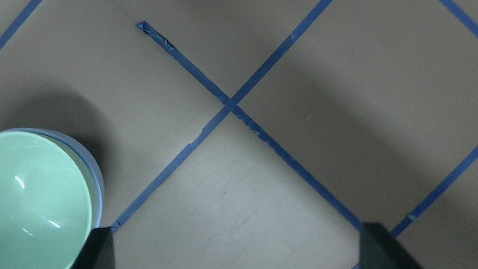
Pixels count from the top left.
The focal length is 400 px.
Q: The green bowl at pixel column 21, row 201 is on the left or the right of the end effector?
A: Left.
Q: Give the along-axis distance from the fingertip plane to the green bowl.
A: Approximately 28.0 centimeters.
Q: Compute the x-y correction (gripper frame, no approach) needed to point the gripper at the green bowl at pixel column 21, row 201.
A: 21.7 centimeters left, 10.0 centimeters down.
